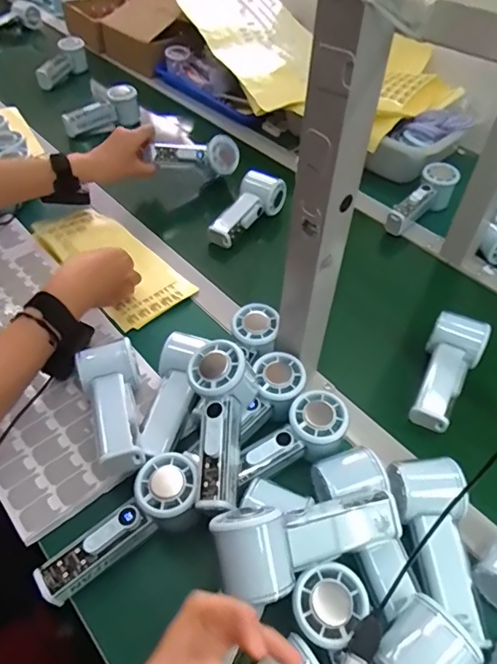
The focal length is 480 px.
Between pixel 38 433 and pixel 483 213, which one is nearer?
pixel 38 433

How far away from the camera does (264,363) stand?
0.513 meters

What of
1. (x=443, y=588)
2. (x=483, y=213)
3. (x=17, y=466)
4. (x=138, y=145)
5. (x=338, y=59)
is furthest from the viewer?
(x=138, y=145)

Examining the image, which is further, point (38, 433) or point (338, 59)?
point (38, 433)

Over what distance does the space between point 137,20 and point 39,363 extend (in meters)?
1.161

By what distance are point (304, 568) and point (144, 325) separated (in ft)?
1.198

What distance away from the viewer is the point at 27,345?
1.537ft

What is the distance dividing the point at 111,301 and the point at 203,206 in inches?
15.41

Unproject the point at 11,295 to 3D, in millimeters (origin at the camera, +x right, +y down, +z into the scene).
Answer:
(-314, -48, 635)

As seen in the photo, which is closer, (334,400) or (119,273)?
(334,400)

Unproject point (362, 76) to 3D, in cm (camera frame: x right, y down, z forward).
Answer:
(7.3, -16.5, 30.9)

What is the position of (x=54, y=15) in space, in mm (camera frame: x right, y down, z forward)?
(-595, -967, 1469)

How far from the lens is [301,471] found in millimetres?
495

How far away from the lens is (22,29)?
4.664 ft

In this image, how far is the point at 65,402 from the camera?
1.746 ft

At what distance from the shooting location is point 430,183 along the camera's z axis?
2.595ft

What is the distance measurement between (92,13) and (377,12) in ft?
4.448

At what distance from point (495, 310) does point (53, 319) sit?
24.71 inches

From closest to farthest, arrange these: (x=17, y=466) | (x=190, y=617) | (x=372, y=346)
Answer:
(x=190, y=617), (x=17, y=466), (x=372, y=346)

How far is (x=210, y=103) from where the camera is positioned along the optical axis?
108.9 cm

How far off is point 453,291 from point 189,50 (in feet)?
2.797

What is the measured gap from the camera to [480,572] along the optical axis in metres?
0.403

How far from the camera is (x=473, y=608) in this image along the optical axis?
39.0 cm
